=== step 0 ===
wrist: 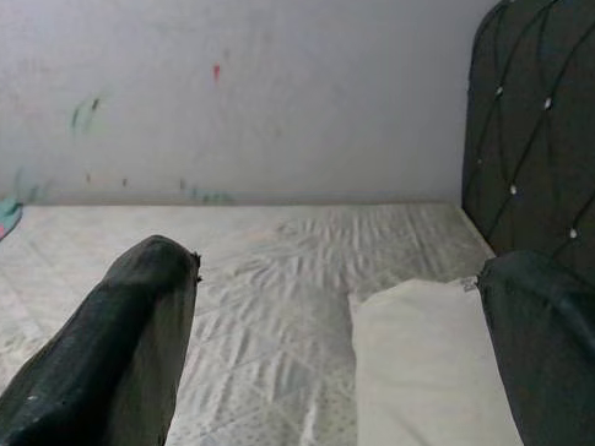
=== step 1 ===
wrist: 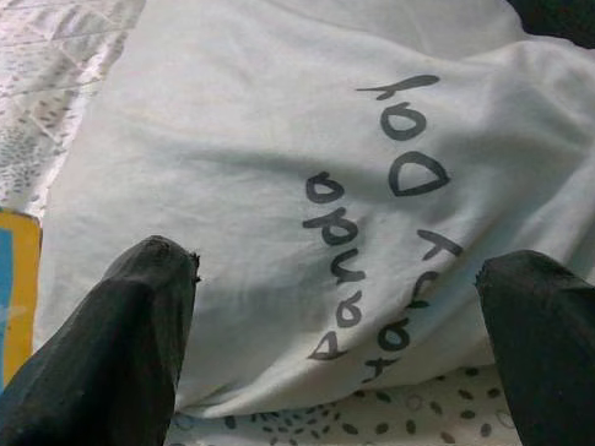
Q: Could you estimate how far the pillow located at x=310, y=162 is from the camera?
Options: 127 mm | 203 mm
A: 203 mm
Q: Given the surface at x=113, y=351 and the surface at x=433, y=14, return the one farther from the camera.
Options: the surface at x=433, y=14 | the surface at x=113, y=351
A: the surface at x=433, y=14
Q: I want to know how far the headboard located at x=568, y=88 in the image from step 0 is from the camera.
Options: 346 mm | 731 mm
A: 731 mm
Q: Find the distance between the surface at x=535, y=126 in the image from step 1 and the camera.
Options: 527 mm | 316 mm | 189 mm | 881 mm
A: 189 mm
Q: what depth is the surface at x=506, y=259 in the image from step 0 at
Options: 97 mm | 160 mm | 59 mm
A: 97 mm
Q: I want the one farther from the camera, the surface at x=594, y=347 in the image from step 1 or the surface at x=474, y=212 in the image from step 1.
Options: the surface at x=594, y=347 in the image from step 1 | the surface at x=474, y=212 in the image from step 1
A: the surface at x=474, y=212 in the image from step 1
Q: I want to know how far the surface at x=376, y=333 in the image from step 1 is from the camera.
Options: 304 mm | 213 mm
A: 213 mm
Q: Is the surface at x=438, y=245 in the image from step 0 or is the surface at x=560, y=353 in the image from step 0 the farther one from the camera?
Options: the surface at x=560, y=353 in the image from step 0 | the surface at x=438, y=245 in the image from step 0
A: the surface at x=438, y=245 in the image from step 0
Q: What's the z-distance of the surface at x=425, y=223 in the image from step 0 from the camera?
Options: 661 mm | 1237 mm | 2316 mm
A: 1237 mm
